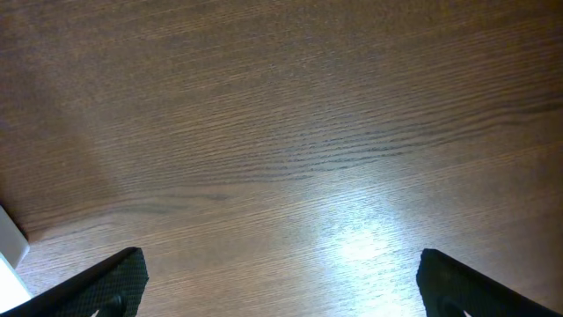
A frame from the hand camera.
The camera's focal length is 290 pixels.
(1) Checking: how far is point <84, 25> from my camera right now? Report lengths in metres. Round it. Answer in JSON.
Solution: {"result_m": 0.20}
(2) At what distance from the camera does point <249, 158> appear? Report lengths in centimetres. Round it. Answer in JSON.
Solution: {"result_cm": 23}
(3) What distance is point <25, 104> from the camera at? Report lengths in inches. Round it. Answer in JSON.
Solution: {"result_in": 8}
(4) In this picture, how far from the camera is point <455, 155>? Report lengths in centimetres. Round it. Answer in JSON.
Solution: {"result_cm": 25}
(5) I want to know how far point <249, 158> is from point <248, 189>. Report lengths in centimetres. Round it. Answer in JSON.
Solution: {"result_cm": 3}
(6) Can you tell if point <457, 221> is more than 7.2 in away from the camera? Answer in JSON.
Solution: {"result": true}
